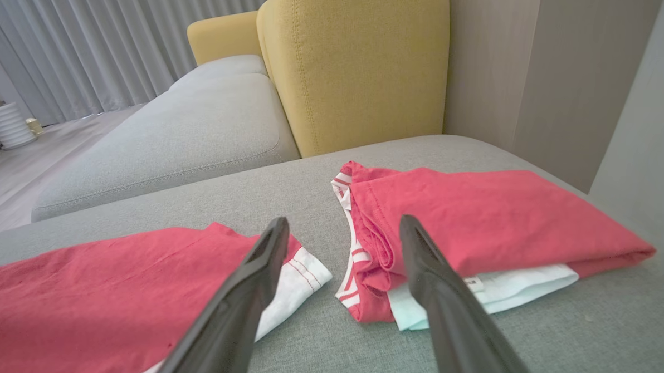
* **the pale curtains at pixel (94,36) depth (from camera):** 293 cm
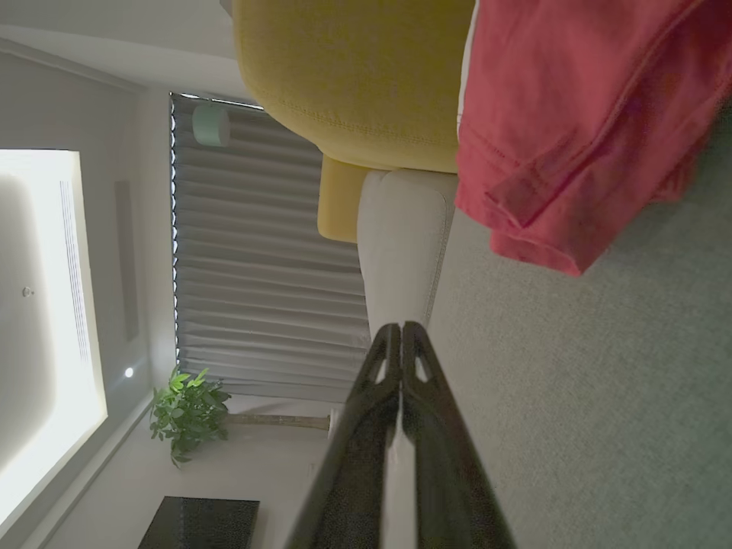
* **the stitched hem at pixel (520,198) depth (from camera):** 13 cm
